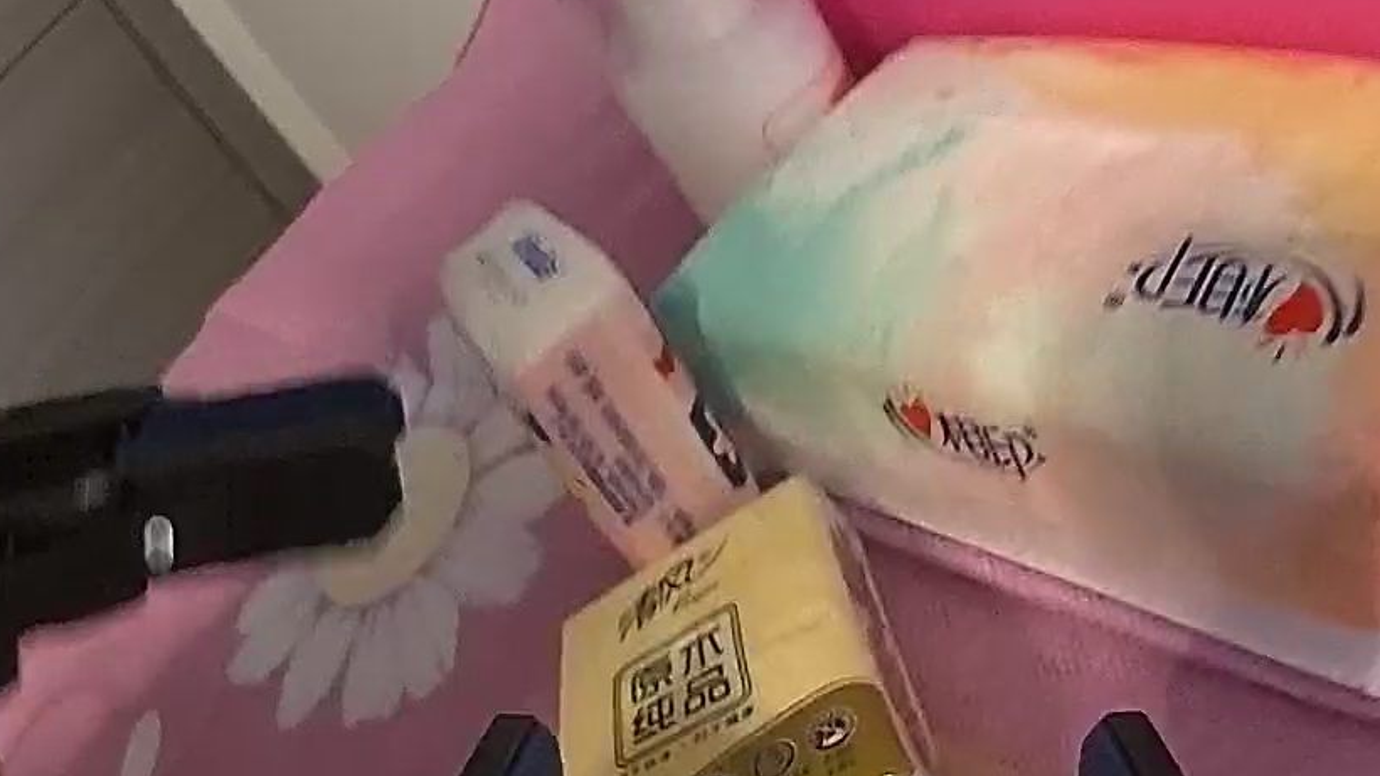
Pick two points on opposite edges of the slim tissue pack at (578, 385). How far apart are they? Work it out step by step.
True size ≈ 2.4 cm
Endpoints: (527, 420), (657, 333)
Apparent size = √((657 − 527)² + (420 − 333)²) = 156 px
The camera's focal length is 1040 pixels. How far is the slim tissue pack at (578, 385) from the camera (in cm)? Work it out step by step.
Distance = focal length × true size / apparent size = 1040 × 2.4 / 156 = 16.0 cm
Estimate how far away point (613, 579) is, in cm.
21.7
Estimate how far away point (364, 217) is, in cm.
43.6
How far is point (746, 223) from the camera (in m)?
0.174
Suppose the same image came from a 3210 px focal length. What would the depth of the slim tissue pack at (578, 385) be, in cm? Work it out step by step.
Distance = focal length × true size / apparent size = 3210 × 2.4 / 156 = 49.4 cm
